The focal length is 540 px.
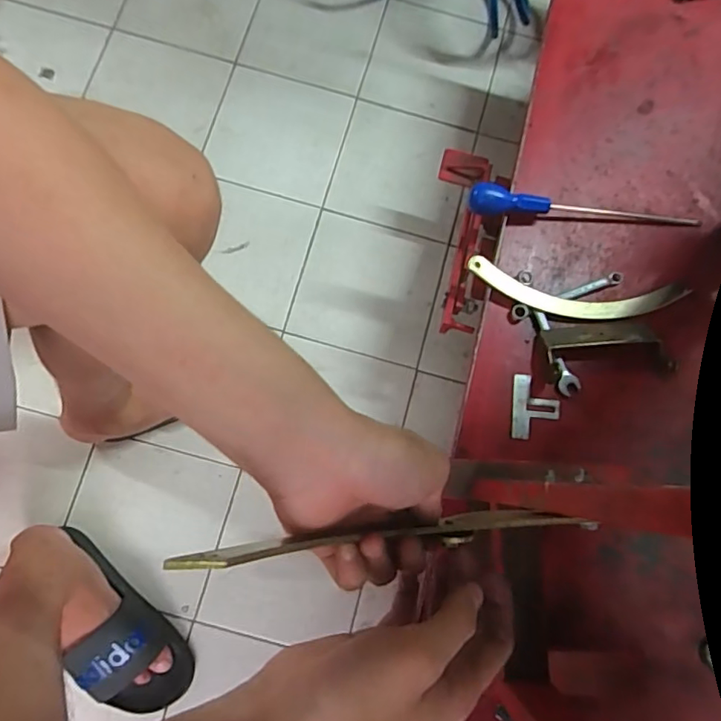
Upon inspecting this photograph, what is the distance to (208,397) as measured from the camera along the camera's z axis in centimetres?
24.0

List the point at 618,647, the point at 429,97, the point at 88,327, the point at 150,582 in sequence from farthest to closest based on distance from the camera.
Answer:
the point at 429,97 > the point at 150,582 > the point at 618,647 > the point at 88,327

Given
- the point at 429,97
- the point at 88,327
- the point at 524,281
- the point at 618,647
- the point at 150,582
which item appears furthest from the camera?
the point at 429,97

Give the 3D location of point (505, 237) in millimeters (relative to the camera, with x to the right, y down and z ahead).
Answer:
(170, -144, 628)

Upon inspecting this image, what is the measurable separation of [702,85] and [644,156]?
126 mm

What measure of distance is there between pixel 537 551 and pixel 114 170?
1.754ft

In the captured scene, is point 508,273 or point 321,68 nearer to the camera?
point 508,273

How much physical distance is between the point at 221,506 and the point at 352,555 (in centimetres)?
49.0

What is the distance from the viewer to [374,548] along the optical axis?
0.28 m

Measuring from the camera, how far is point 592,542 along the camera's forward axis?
1.883 feet

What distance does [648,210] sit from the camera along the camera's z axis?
62.0 cm

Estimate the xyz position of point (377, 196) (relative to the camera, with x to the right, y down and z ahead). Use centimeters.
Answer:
(2.6, -24.6, 80.7)

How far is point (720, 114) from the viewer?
64.9cm

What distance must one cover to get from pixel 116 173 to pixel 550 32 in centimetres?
63.6

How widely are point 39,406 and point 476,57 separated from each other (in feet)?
2.72

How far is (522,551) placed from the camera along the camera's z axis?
0.58 m

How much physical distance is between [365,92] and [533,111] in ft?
0.99

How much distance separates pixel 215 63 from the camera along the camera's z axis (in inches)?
33.48

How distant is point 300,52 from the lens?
85.3 cm

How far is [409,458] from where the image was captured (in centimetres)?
25.4

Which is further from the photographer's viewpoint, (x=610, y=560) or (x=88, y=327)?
(x=610, y=560)

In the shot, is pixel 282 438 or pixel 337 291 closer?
pixel 282 438

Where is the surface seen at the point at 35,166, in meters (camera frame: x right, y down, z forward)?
(-0.134, -0.080, 0.221)
